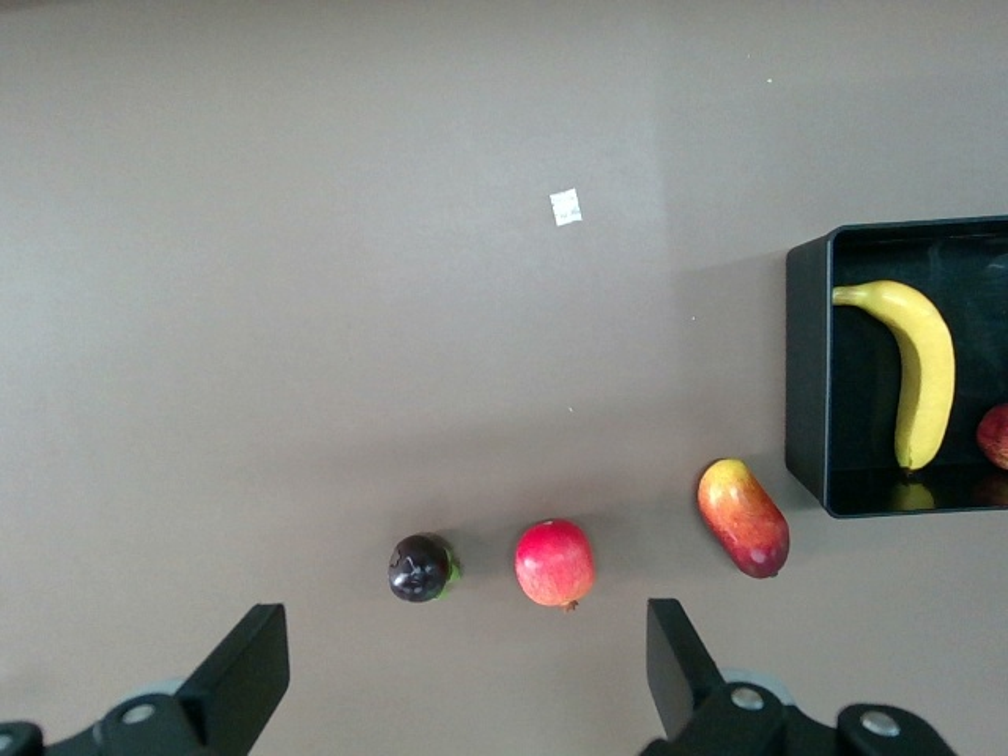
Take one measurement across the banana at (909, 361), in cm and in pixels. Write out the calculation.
Physical size ≈ 16.3 cm
Opposite edges: (876, 280), (941, 441)
Size in pixels = √((941 − 876)² + (441 − 280)²) = 174 px
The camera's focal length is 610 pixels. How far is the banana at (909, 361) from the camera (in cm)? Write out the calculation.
Depth = focal length × physical size / size in pixels = 610 × 16.3 / 174 = 57.1 cm
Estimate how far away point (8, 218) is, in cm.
58.0
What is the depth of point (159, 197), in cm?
57.5
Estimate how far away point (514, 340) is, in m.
0.59
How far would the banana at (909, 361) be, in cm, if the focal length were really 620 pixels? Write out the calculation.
Depth = focal length × physical size / size in pixels = 620 × 16.3 / 174 = 58.1 cm
